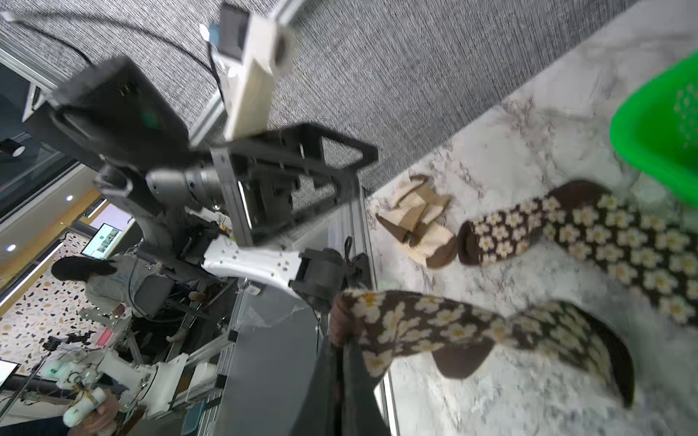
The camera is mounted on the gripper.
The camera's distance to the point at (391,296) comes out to 11.3 centimeters.
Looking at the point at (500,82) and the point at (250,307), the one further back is the point at (250,307).
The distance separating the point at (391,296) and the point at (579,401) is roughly 27.0 centimeters.
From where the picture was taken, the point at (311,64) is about 52.2 centimeters away.
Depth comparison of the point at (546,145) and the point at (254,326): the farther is the point at (254,326).
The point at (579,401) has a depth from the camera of 23.2 centimeters.
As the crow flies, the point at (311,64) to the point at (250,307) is 67.9 centimeters.
